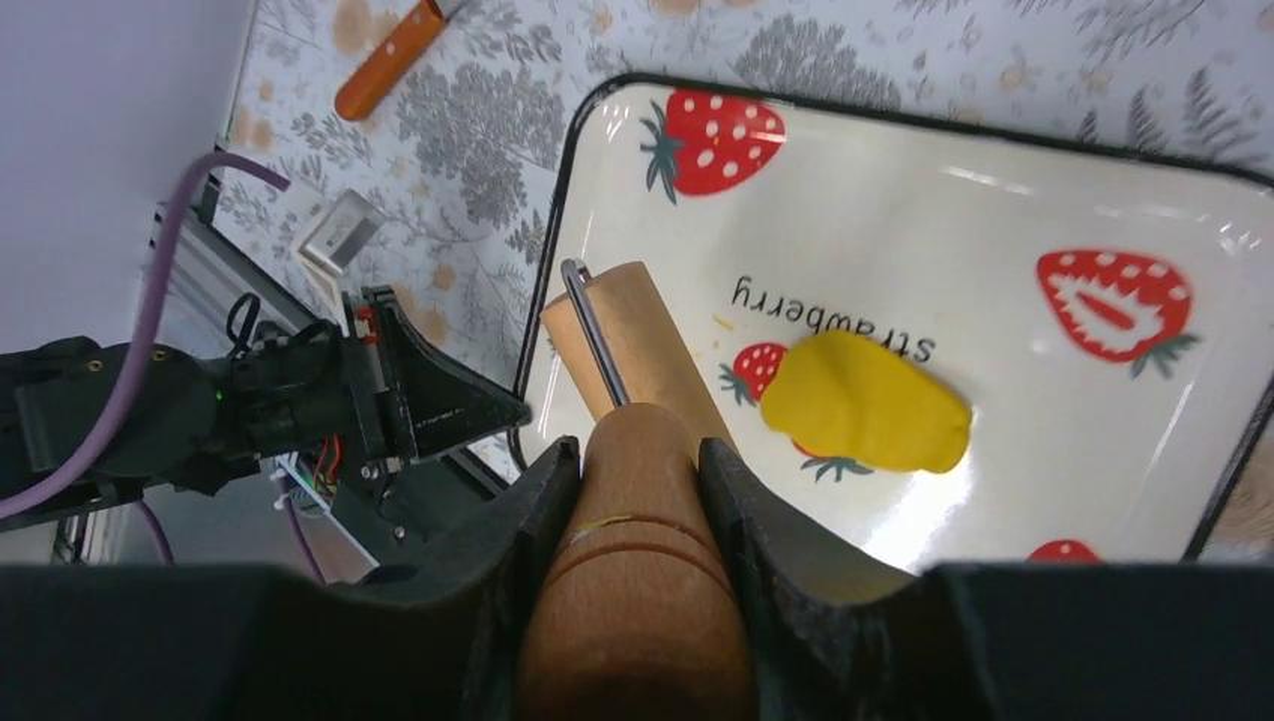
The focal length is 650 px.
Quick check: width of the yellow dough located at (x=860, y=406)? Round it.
approx. 0.06 meters
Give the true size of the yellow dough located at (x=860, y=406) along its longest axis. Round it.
approx. 0.10 meters
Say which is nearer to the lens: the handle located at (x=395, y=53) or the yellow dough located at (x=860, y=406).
the yellow dough
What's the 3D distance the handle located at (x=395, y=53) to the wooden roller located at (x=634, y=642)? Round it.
approx. 0.49 meters
